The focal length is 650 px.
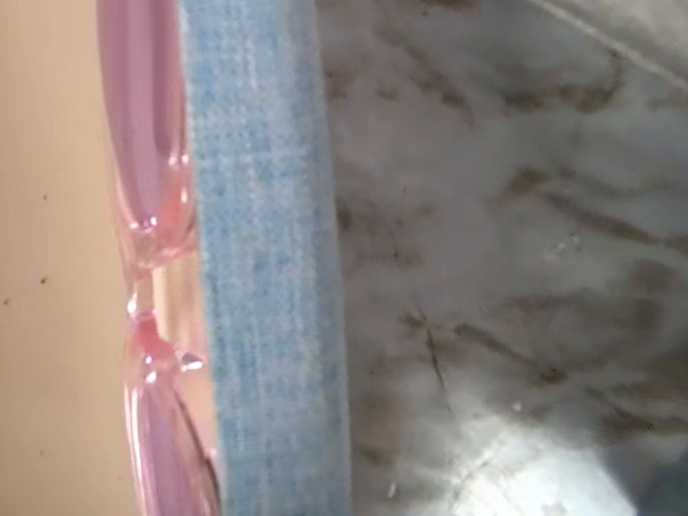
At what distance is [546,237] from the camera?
11.1cm

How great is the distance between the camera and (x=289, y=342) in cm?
7.1

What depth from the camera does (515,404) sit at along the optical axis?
0.120 metres

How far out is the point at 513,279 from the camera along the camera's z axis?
0.115 meters

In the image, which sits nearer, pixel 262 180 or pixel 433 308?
pixel 262 180

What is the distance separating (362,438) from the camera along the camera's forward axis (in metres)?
0.132

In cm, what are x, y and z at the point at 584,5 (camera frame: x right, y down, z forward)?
(2.6, -2.6, 7.3)

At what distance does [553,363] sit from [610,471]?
19 millimetres

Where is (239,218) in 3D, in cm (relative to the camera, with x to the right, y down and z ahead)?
(-1.1, -0.4, 6.7)

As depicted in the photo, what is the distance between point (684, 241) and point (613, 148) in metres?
0.016

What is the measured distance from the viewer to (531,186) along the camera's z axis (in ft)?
0.361

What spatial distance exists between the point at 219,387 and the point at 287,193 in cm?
2.1

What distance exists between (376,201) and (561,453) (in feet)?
0.166

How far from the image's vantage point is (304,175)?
6.9cm

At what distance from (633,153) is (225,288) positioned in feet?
0.226

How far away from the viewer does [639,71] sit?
0.101m

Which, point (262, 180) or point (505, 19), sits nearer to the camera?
point (262, 180)

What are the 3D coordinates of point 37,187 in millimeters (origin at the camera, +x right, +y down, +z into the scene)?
(-56, -12, 113)

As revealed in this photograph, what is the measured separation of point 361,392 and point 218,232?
7.0 cm

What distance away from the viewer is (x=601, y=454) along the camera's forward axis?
117 millimetres
